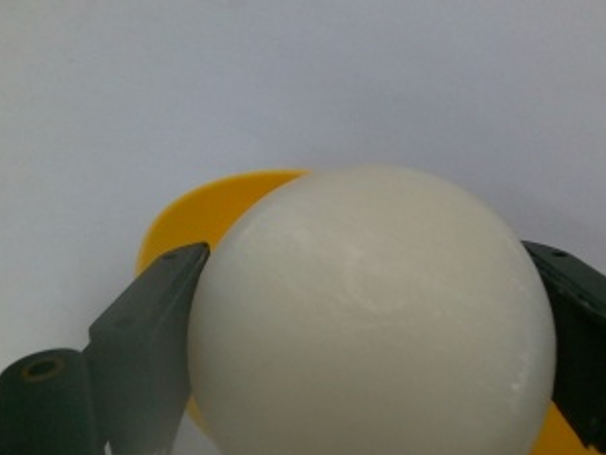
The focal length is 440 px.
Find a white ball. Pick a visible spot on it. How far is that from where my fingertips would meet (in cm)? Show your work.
Where the fingertips would meet: at (355, 267), depth ≈ 11.2 cm
White ball: at (372, 340), depth ≈ 6.7 cm
Ahead = object depth - fingertip depth = 6.7 - 11.2 = -4.5 cm
Right of the fingertips ≈ -0.1 cm
Down from the fingertips ≈ 0.9 cm
Distance = sqrt(ahead^2 + right^2 + down^2) = sqrt((-4.5)^2 + (-0.1)^2 + 0.9^2) = 4.6 cm
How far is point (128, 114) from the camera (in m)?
0.21
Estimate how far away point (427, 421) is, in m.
0.07
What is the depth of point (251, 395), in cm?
7.1
